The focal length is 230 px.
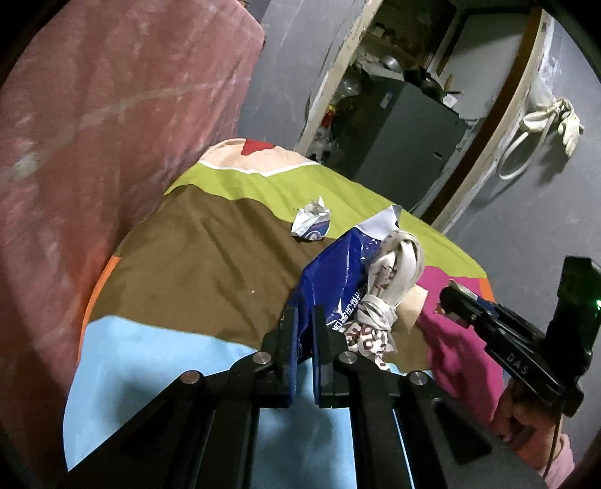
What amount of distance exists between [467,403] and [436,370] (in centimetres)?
5.8

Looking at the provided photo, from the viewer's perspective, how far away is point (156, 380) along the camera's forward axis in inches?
3.40

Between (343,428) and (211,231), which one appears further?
(211,231)

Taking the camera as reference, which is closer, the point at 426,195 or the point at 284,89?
the point at 284,89

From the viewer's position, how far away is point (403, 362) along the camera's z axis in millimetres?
158

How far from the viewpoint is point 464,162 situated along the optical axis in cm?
77.1

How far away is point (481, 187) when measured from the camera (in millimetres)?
729

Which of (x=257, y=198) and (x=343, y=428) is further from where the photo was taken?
(x=257, y=198)

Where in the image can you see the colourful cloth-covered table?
(195, 263)

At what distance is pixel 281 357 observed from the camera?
77 mm

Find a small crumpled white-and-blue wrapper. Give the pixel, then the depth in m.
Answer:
(312,224), 0.213 m

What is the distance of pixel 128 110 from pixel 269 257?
17.2cm

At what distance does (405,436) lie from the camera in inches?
1.95

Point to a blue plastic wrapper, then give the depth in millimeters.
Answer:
(334, 275), 135 millimeters

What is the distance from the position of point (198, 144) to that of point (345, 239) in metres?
0.294

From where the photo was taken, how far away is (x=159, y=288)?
0.123 meters

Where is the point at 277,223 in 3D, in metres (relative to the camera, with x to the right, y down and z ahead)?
(-0.023, -0.029, 0.217)

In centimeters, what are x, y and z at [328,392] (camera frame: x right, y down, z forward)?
(0.8, 4.4, 6.3)

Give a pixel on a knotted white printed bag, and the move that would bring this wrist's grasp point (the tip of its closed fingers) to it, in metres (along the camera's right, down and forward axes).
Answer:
[391, 286], offset (0.051, -0.016, -0.007)

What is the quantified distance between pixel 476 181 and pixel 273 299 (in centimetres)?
100.5

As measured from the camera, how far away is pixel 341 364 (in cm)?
7.3
